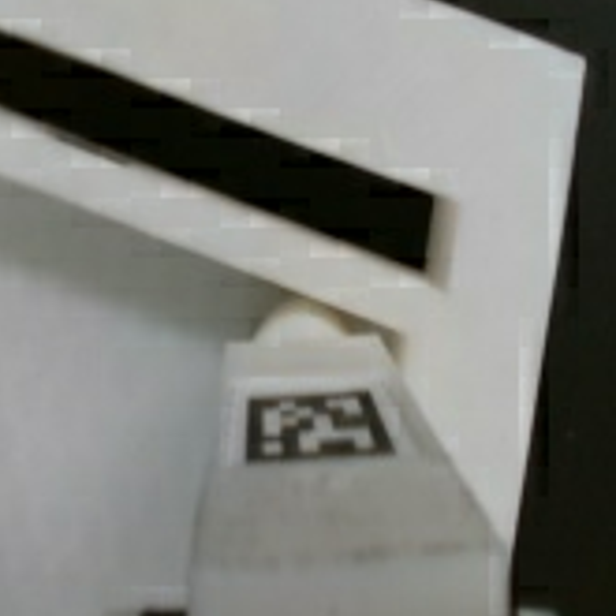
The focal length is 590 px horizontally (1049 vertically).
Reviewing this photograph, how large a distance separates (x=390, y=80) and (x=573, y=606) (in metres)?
0.092

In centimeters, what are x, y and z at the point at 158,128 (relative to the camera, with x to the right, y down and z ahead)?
(-3.7, -2.5, 14.5)

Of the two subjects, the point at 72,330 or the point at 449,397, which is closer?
the point at 449,397

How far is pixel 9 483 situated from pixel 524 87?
0.445 feet

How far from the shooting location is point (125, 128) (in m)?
0.146

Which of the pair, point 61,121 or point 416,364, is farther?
point 61,121

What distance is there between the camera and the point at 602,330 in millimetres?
147

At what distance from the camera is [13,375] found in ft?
0.496

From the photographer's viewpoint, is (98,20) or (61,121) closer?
(98,20)

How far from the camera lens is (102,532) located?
0.501 feet

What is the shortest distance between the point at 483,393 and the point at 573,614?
2.21 inches

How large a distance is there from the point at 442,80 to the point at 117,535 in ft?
0.336

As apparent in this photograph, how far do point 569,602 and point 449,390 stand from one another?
0.059 meters

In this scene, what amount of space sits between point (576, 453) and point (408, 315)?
0.058 meters

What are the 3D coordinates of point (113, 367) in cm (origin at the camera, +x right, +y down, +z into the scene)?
(-5.0, 0.9, 15.0)

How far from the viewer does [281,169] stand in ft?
0.476

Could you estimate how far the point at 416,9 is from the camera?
116 mm

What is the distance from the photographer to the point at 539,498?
0.150 meters

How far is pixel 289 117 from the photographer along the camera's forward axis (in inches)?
4.64

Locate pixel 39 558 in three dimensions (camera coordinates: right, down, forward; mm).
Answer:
(-72, 37, 154)

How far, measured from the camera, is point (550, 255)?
0.118 meters
